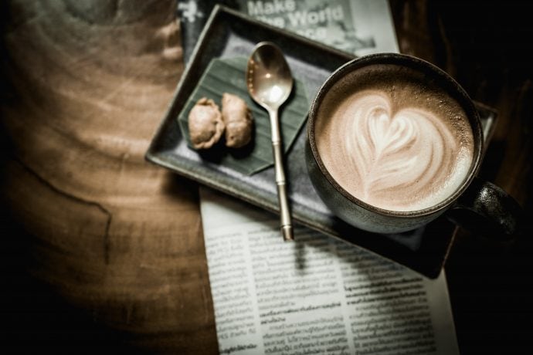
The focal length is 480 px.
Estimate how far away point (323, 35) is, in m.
0.351
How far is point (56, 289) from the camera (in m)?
0.334
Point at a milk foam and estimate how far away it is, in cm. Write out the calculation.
Location: (397, 147)
Edges: (317, 136), (471, 158)
Size in the image = sqrt((471 - 317)^2 + (158 - 136)^2) = 156 px
True size ≈ 8.5 cm
Depth = focal length * true size / size in the image = 480 * 8.5 / 156 = 26.2 cm
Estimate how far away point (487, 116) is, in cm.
31.4
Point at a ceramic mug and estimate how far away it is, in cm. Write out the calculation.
Location: (400, 149)
Edges: (318, 90), (514, 229)
Size in the image = sqrt((514 - 318)^2 + (229 - 90)^2) = 240 px
True size ≈ 13.0 cm
Depth = focal length * true size / size in the image = 480 * 13.0 / 240 = 26.0 cm
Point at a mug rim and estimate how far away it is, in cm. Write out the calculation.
Location: (419, 68)
Edges: (321, 85), (479, 167)
Size in the image = sqrt((479 - 321)^2 + (167 - 85)^2) = 178 px
True size ≈ 9.4 cm
Depth = focal length * true size / size in the image = 480 * 9.4 / 178 = 25.3 cm
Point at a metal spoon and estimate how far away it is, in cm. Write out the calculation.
Location: (271, 99)
Edges: (263, 42), (288, 239)
Size in the image = sqrt((288 - 263)^2 + (239 - 42)^2) = 199 px
True size ≈ 13.4 cm
Depth = focal length * true size / size in the image = 480 * 13.4 / 199 = 32.3 cm
